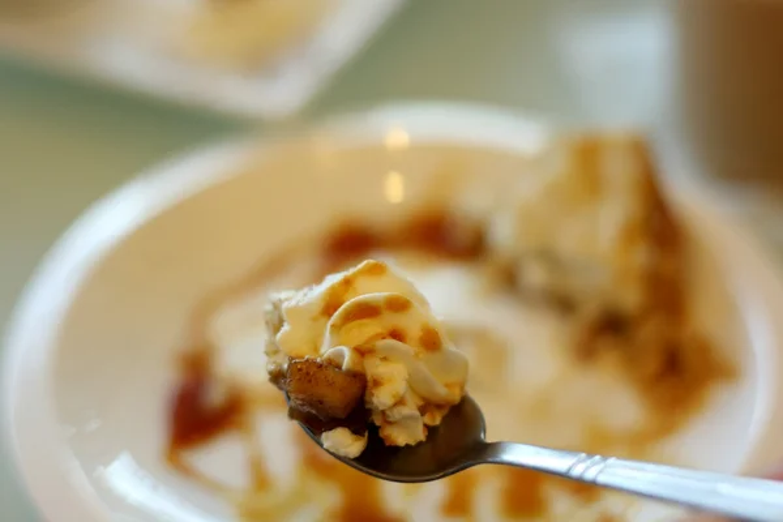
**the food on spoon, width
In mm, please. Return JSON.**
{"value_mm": 44}

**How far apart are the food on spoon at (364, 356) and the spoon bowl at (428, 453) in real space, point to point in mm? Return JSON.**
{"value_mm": 26}

